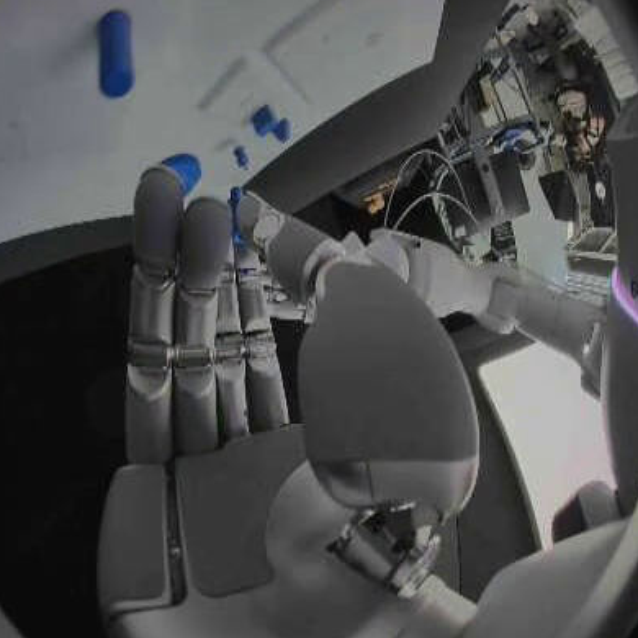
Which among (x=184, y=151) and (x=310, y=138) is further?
(x=310, y=138)

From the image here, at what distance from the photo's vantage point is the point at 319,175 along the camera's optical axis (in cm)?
49.5

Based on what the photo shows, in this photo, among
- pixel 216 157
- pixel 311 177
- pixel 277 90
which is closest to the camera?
pixel 277 90

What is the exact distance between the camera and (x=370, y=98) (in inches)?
9.50

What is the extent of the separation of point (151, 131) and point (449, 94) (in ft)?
1.54

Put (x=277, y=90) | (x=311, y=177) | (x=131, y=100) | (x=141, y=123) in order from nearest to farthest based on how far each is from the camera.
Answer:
(x=131, y=100) < (x=141, y=123) < (x=277, y=90) < (x=311, y=177)

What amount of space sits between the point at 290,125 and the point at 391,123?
0.794ft

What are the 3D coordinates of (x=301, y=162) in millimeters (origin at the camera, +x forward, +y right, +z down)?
(366, -27, -233)

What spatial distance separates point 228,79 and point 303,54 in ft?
0.21

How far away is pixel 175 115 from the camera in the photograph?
11.9cm

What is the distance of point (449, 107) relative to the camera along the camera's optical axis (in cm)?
34.2

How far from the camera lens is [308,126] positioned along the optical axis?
0.25m

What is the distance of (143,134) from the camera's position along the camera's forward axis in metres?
0.11

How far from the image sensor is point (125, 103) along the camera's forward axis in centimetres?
7.8

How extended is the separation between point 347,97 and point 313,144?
11.2 cm

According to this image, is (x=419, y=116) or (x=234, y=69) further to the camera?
(x=419, y=116)

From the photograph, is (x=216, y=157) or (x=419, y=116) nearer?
(x=216, y=157)

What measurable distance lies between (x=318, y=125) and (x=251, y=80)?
0.15 meters

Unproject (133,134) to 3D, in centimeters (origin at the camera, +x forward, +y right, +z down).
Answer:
(10.5, -14.2, -11.6)

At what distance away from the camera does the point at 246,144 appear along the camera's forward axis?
220mm

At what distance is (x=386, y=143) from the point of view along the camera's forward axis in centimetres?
44.8

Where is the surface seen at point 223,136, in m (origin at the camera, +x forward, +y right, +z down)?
(0.182, -0.096, -0.153)
